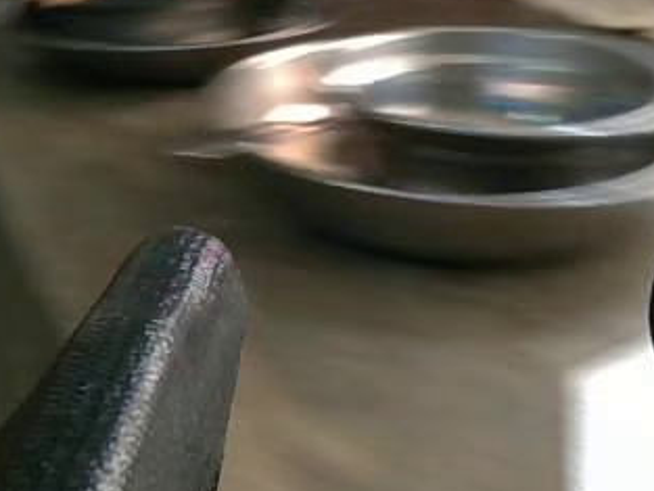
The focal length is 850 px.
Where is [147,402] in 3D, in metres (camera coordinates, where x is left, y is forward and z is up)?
(0.014, 0.067, -0.012)

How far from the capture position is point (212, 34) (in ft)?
1.45

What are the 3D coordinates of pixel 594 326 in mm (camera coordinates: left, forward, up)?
(-77, 240, -23)

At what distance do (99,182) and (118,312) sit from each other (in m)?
0.26

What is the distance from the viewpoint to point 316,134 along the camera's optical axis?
0.29 meters

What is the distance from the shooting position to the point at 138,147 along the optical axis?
1.174 ft

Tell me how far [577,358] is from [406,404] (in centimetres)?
5.1

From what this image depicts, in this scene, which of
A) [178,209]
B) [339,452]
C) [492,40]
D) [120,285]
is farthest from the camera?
[492,40]

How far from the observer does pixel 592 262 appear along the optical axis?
271mm

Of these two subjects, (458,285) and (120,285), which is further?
(458,285)

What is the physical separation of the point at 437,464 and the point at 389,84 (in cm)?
19.5

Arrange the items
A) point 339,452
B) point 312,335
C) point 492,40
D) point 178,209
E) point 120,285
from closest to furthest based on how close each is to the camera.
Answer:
point 120,285 → point 339,452 → point 312,335 → point 178,209 → point 492,40

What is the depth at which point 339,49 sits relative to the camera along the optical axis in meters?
0.35

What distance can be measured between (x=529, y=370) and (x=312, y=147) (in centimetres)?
11.2

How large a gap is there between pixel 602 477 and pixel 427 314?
74 millimetres

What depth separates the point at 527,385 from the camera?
0.713 feet

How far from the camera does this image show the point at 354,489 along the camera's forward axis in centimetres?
18.7

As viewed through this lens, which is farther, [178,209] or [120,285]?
[178,209]

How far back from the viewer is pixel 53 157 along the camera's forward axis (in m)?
0.35

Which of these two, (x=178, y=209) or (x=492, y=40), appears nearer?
(x=178, y=209)

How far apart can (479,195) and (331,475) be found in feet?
0.36

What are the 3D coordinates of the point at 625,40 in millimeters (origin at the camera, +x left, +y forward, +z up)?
(-192, 523, 131)

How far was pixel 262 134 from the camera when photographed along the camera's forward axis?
0.30 meters
